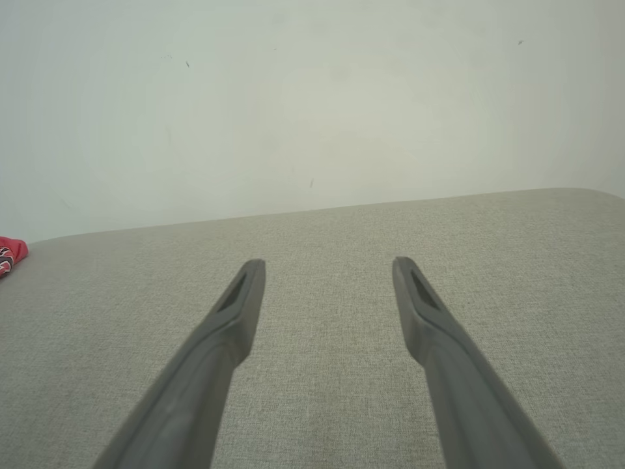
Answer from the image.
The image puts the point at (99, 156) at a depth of 71.3cm.
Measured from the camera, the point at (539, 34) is 49.0cm away.
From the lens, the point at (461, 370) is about 6.5cm away.
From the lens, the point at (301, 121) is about 61.3cm away.
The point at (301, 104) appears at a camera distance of 60.1cm.
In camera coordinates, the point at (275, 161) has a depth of 65.4cm.
